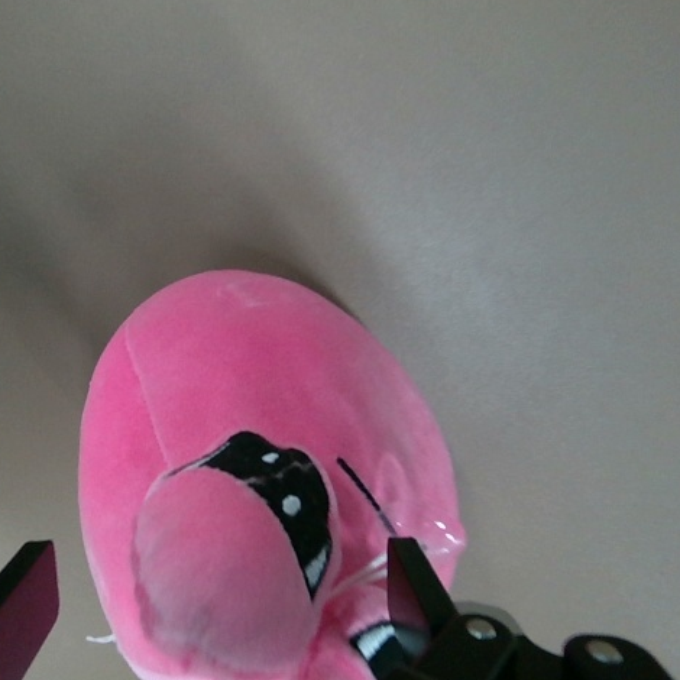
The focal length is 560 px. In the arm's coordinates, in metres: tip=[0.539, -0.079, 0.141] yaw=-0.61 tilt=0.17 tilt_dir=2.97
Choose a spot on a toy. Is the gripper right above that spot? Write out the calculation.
Toy: at (261, 444)
Going straight down, the gripper lands at: (236, 514)
Offset right in the picture ≈ 0.005 m
Offset up in the picture ≈ 0.016 m
Picture right, in the arm's axes = (cos(yaw), sin(yaw)) = (cos(-0.61), sin(-0.61)) = (0.820, -0.573)
Picture up, in the arm's axes = (-sin(yaw), cos(yaw)) = (0.573, 0.820)
Move = offset right · picture right + offset up · picture up = 0.005 · (0.820, -0.573) + 0.016 · (0.573, 0.820) = (0.013, 0.010) m
Target = tip + move = (0.539, -0.079) + (0.013, 0.010) = (0.552, -0.069) m
Distance to move = √(0.013² + 0.010²) = 0.016 m
Lined up (within 0.02 m)? 0.016 < 0.02, so yes
